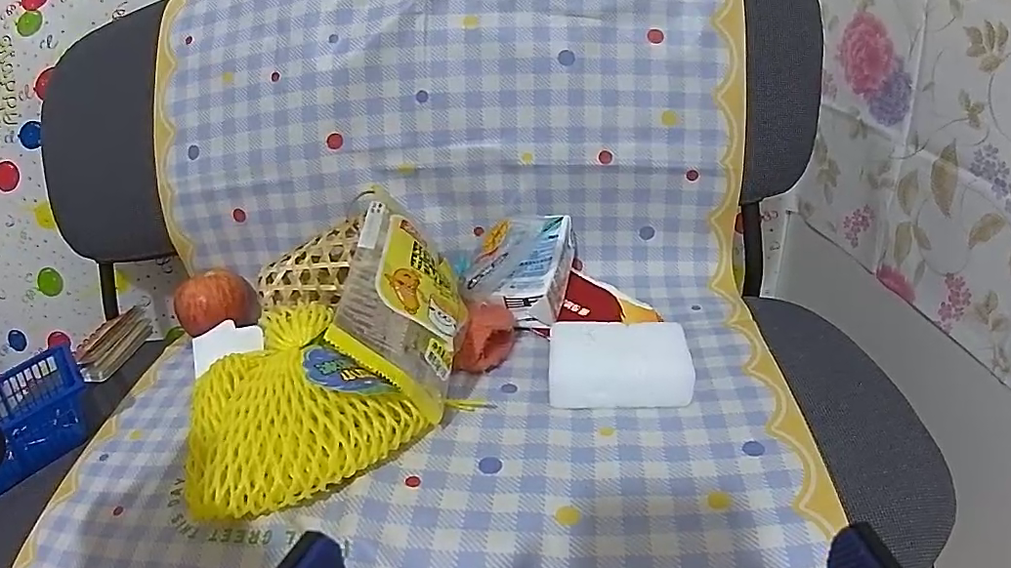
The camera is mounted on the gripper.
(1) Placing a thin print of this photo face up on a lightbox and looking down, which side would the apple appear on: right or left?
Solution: left
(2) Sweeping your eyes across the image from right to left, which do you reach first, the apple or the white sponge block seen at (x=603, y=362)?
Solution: the white sponge block
